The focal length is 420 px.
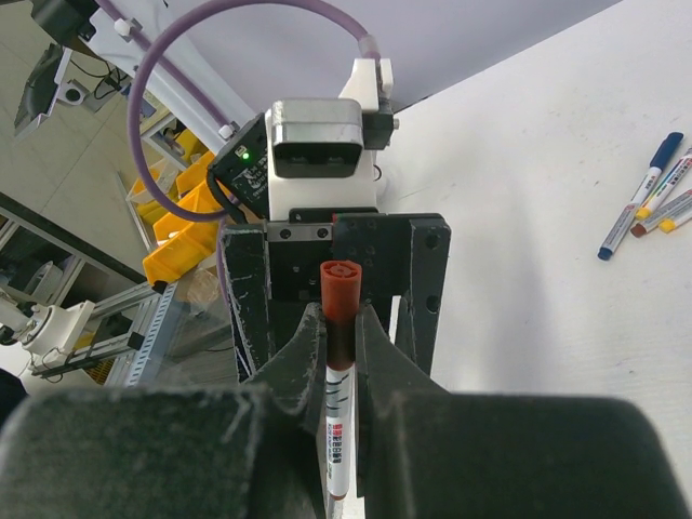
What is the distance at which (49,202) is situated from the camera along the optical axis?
237.6cm

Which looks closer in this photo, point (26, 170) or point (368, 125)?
point (368, 125)

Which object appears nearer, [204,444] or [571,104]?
[204,444]

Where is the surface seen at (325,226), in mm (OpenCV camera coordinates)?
(-12, -19, 226)

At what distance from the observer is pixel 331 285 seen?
12.1cm

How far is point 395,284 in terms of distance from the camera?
231mm

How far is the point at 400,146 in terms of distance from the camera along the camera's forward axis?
2.127 feet

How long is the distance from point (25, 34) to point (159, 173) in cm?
100.7

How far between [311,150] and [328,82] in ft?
2.08

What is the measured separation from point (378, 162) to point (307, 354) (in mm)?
594

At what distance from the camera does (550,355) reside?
0.35 metres

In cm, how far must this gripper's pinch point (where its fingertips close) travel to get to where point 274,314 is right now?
7.8

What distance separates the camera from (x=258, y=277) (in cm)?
20.6

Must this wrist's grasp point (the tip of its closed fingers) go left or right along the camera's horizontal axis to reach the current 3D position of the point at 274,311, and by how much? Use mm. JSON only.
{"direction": "left", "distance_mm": 37}

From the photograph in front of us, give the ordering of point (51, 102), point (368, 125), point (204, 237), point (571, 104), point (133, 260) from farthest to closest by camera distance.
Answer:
point (133, 260) → point (204, 237) → point (51, 102) → point (571, 104) → point (368, 125)

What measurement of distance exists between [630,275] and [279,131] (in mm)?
320

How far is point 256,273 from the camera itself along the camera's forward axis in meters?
0.20

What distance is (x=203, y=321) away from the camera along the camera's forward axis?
0.73 meters

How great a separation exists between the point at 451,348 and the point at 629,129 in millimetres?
291

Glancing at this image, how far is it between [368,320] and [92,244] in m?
2.86

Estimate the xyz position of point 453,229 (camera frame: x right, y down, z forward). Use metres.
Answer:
(0.124, -0.038, 0.492)

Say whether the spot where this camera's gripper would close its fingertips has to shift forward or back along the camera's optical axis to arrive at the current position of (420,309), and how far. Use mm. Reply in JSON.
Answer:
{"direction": "forward", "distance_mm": 67}

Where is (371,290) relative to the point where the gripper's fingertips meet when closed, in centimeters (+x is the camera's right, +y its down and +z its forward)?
(1.5, -0.2, 8.4)

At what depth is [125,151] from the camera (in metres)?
2.83

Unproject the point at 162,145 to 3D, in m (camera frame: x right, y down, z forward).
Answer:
(-0.975, -0.617, 2.205)

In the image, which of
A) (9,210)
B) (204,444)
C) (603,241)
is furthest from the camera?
(9,210)

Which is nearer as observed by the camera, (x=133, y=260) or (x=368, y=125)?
(x=368, y=125)
